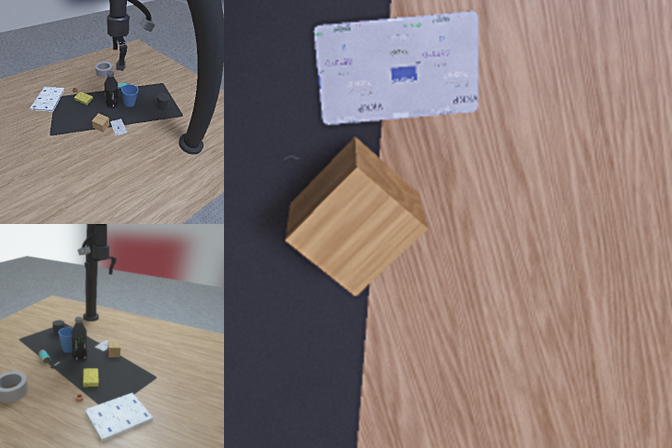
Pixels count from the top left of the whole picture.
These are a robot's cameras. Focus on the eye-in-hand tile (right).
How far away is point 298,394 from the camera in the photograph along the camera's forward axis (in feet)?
1.595

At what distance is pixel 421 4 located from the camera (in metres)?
0.392

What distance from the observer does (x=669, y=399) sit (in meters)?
0.525

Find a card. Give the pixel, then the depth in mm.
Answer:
[397,67], 402 mm

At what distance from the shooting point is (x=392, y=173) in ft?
1.380

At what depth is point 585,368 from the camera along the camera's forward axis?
1.660ft

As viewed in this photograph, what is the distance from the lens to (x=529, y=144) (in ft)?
1.421

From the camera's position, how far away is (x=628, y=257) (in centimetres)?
47.3

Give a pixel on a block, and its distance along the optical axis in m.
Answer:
(356, 217), 0.384 m

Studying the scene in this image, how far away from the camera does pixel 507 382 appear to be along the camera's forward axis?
50.3cm

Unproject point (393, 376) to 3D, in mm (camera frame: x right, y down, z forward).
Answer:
(-36, 102, 490)
